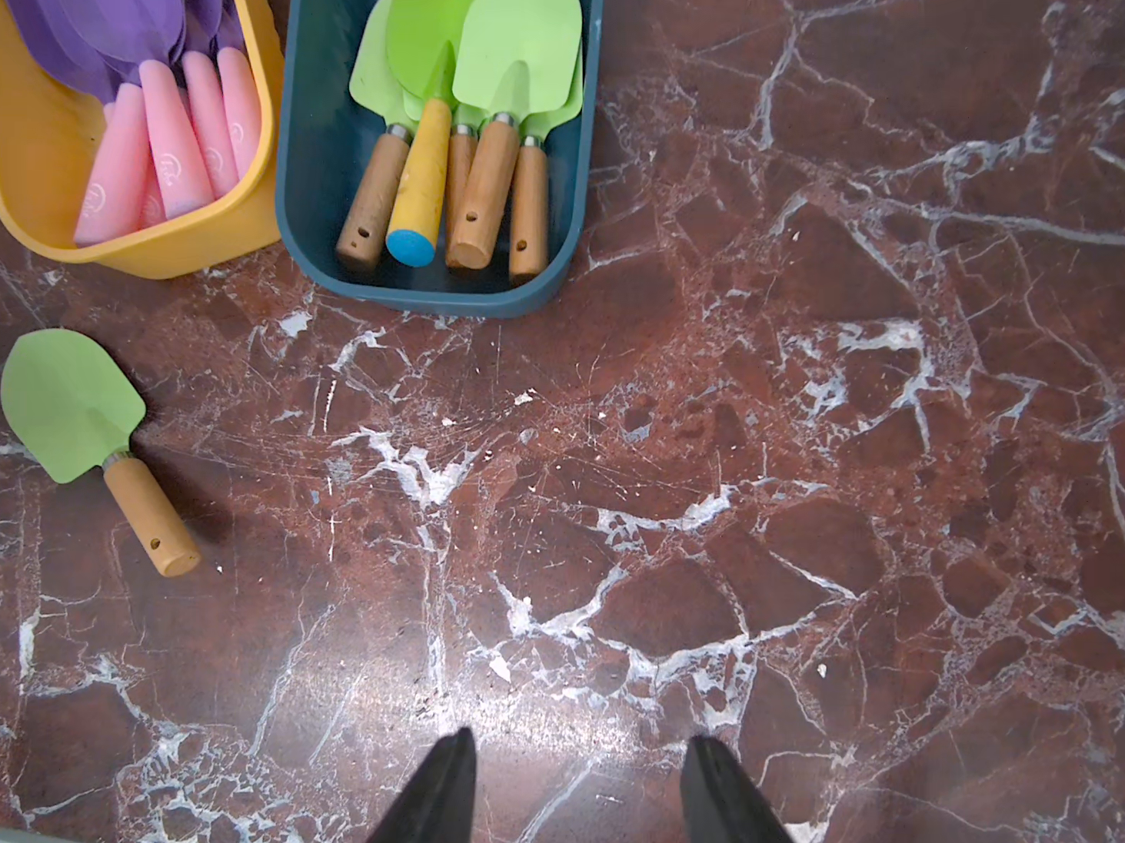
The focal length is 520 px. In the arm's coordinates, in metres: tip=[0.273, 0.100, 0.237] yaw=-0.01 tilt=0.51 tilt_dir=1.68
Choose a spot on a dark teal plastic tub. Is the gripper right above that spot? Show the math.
Dark teal plastic tub: pixel (328, 130)
Spot straight below the gripper: (603, 567)
Gap right in the image ≈ -0.164 m
Gap up in the image ≈ 0.243 m
Image right, in the arm's axes = (cos(yaw), sin(yaw)) = (cos(-0.01), sin(-0.01)) = (1.000, -0.010)
Image up, in the arm's axes = (-sin(yaw), cos(yaw)) = (0.010, 1.000)
Move = gap right · image right + gap up · image up = -0.164 · (1.000, -0.010) + 0.243 · (0.010, 1.000) = (-0.162, 0.245) m
New position = tip + move = (0.273, 0.100) + (-0.162, 0.245) = (0.111, 0.345) m
Distance to move = √((-0.162)² + 0.245²) = 0.294 m
Lined up (within 0.02 m)? 0.294 ≥ 0.02, so no
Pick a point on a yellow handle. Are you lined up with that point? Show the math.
Yellow handle: pixel (149, 511)
Spot straight below the gripper: (603, 567)
Gap right in the image ≈ -0.275 m
Gap up in the image ≈ 0.030 m
Image right, in the arm's axes = (cos(yaw), sin(yaw)) = (cos(-0.01), sin(-0.01)) = (1.000, -0.010)
Image up, in the arm's axes = (-sin(yaw), cos(yaw)) = (0.010, 1.000)
Move = gap right · image right + gap up · image up = -0.275 · (1.000, -0.010) + 0.030 · (0.010, 1.000) = (-0.275, 0.033) m
New position = tip + move = (0.273, 0.100) + (-0.275, 0.033) = (-0.002, 0.133) m
Distance to move = √((-0.275)² + 0.033²) = 0.277 m
Lined up (within 0.02 m)? 0.277 ≥ 0.02, so no
